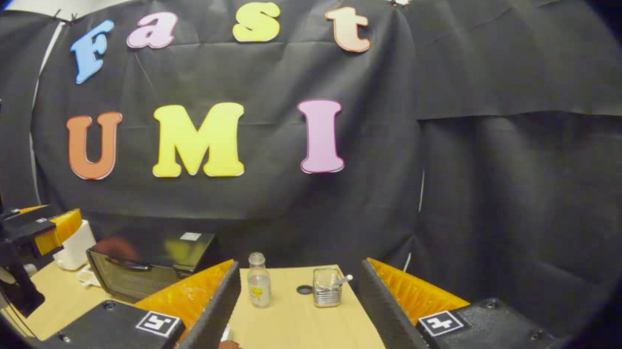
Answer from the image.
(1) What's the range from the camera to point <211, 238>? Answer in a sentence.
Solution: Point <211, 238> has a depth from the camera of 59.2cm.
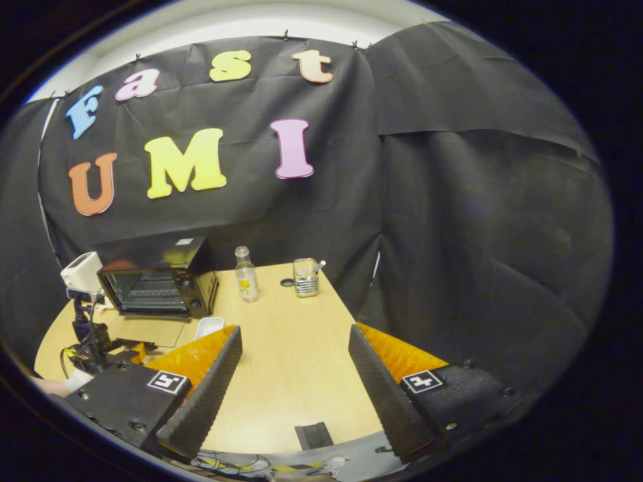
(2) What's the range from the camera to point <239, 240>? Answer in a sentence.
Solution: Point <239, 240> has a depth from the camera of 88.2cm.
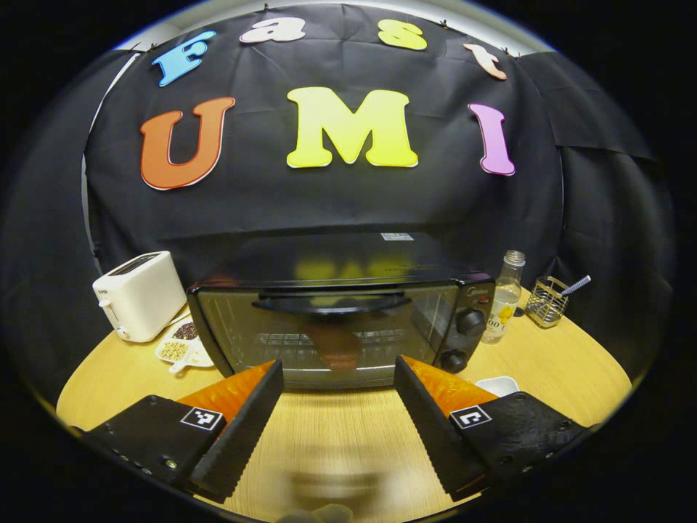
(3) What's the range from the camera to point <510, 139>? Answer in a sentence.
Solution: Point <510, 139> has a depth from the camera of 51.3cm.
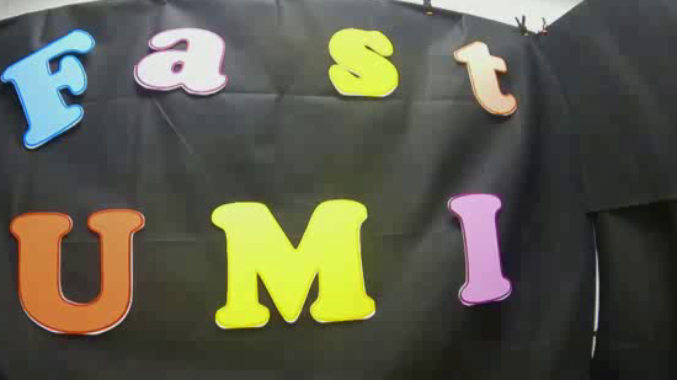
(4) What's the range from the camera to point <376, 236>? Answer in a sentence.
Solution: Point <376, 236> has a depth from the camera of 83.0cm.
